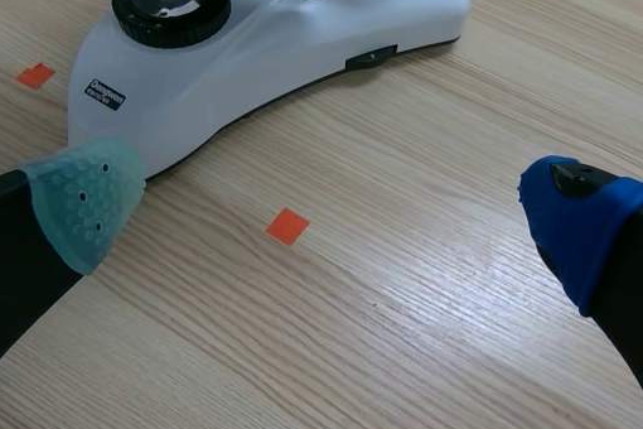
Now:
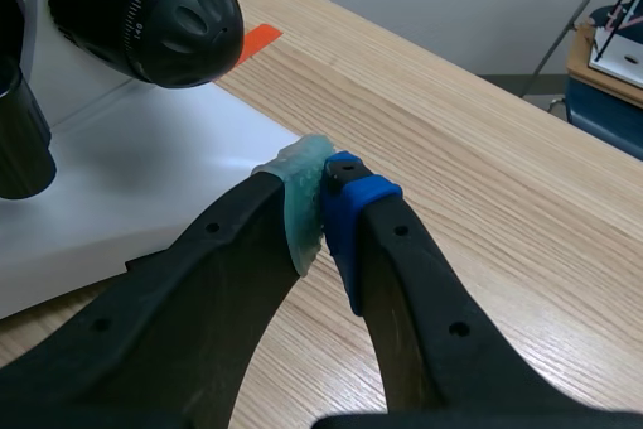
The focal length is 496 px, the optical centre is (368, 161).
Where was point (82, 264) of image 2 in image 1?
[327, 57]
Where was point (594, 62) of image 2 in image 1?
out of view
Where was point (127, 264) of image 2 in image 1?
[347, 62]
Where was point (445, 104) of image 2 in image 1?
out of view
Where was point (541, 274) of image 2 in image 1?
[611, 67]
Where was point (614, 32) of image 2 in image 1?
out of view
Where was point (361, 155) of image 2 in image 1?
out of view
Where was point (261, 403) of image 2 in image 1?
[445, 139]
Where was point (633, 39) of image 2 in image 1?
out of view
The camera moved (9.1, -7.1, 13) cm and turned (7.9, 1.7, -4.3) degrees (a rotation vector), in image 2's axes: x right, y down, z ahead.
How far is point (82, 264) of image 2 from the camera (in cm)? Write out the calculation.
In image 1: (327, 57)
Lens distortion: small
Corrected for the turn = (327, 57) rotated by (-7.9, -1.7, 4.3) degrees = (318, 123)
Parallax in x = 318 - 82 = 236 px
Pixels from centre = 318 - 368 = -50 px
Depth = (focal length × move right - pixels from centre × move ahead) / parallax = (496 × 9.1 - (-50) × 13) / 236 = (4513.6 - (-650)) / 236 = 5163.6 / 236 = 21.9 cm
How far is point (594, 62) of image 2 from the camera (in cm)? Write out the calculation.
In image 1: out of view, so can't triangulate
Depth by eye ≈ 92.1 cm
